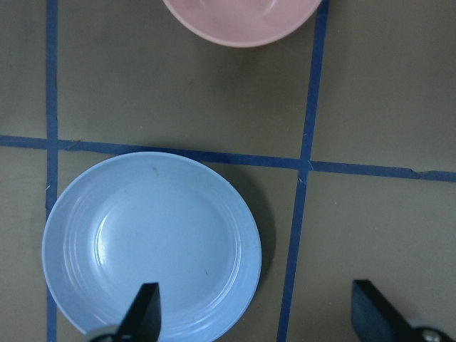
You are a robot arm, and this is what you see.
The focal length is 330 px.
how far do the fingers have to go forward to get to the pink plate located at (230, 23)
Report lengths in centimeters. 13.9 cm
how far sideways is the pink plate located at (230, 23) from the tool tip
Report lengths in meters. 0.011 m left
